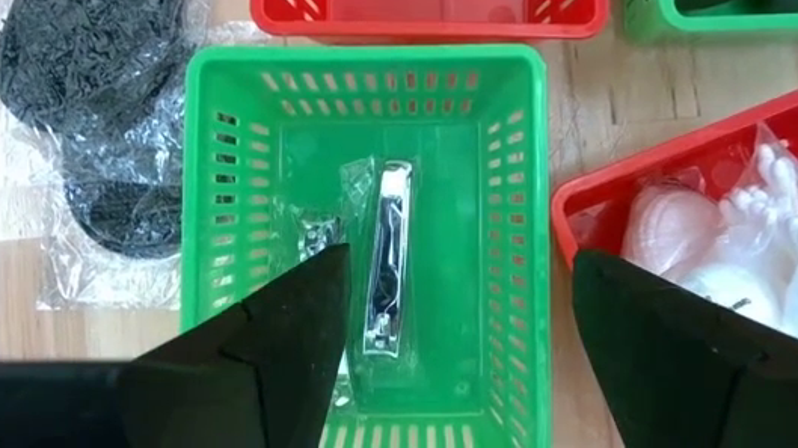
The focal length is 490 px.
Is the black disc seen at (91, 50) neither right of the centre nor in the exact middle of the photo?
yes
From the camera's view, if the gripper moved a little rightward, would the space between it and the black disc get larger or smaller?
larger
